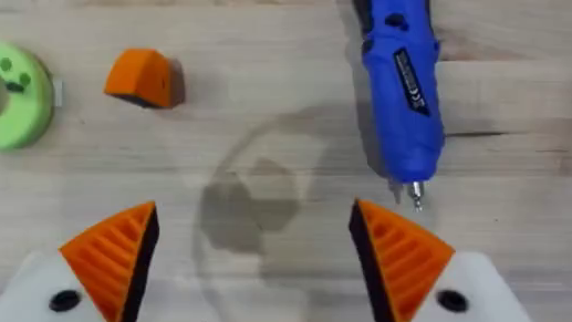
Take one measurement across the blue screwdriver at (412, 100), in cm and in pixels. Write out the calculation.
True size ~ 4.6 cm
Edge pixels: (371, 106), (437, 97)
Apparent size = sqrt((437 - 371)**2 + (106 - 97)**2) = 67 px
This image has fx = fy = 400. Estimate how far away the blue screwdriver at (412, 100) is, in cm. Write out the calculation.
Depth = focal length * true size / apparent size = 400 * 4.6 / 67 = 27.5 cm
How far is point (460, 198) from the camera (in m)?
0.332
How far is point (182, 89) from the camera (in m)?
0.339
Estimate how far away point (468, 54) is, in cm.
32.1
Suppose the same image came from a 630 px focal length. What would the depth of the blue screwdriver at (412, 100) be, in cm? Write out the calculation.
Depth = focal length * true size / apparent size = 630 * 4.6 / 67 = 43.3 cm
